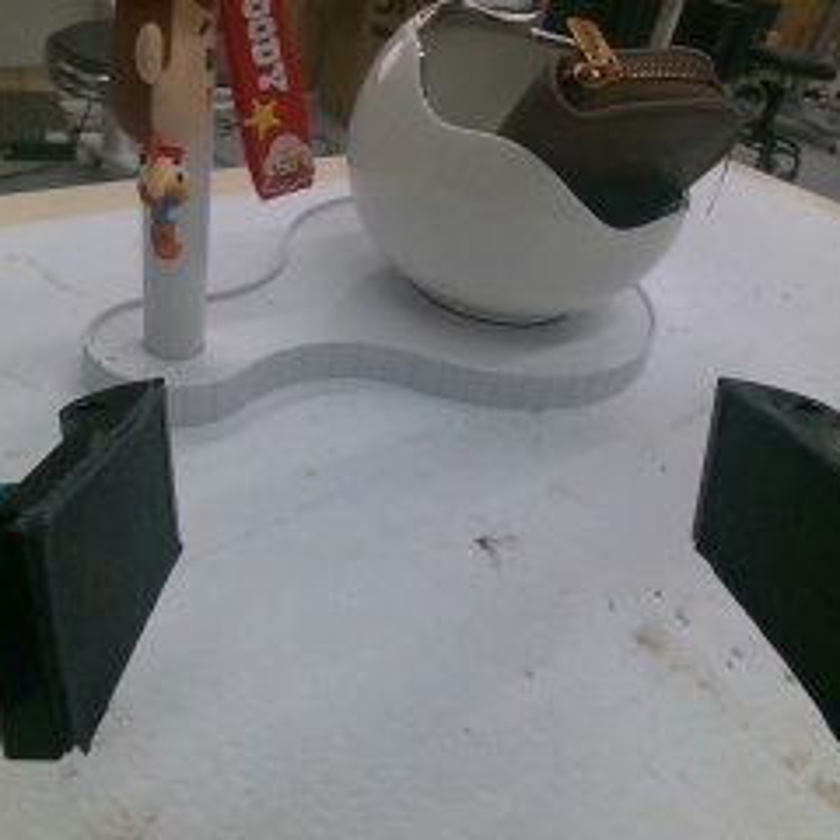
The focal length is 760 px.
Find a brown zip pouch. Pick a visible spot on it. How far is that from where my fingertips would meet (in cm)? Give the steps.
Where the fingertips would meet: pixel (436, 470), depth: about 11.4 cm
Brown zip pouch: pixel (617, 113), depth: about 23.4 cm
Forward = object depth - fingertip depth = 23.4 - 11.4 = 12.0 cm
Right of the fingertips: about 6.6 cm
Down from the fingertips: about -10.2 cm
Total distance = sqrt(forward^2 + right^2 + down^2) = sqrt(12.0^2 + 6.6^2 + (-10.2)^2) = 17.1 cm
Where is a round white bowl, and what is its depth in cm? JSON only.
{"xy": [505, 194], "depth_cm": 24.8}
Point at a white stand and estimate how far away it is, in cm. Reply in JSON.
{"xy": [365, 344], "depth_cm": 27.7}
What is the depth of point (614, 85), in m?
0.24
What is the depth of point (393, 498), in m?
0.23
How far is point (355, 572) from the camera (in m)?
0.21
